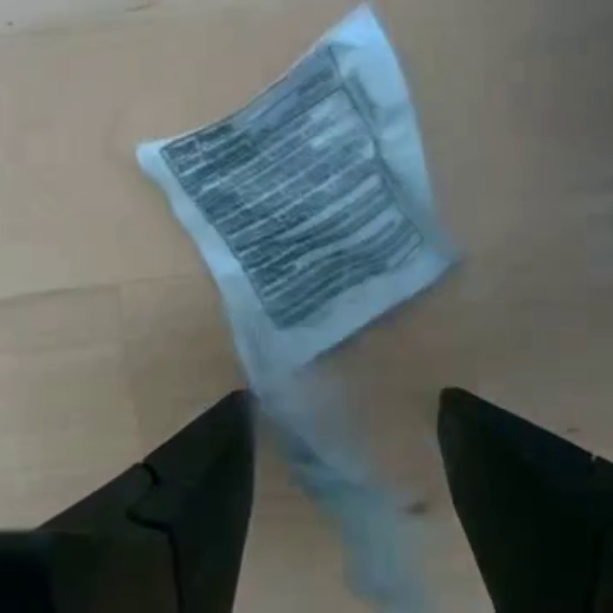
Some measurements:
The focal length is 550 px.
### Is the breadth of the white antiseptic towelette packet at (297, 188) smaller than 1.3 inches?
No

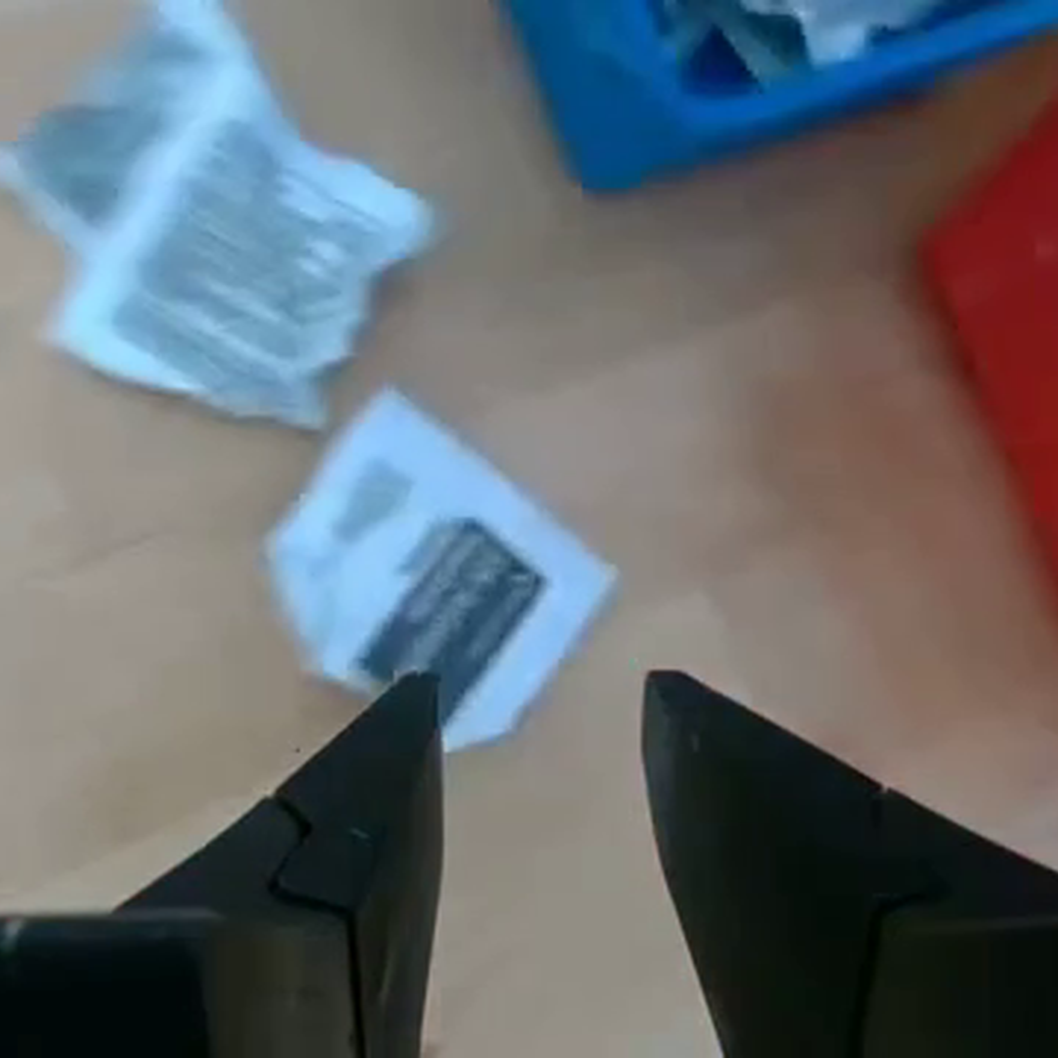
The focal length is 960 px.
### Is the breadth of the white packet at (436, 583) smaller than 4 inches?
Yes

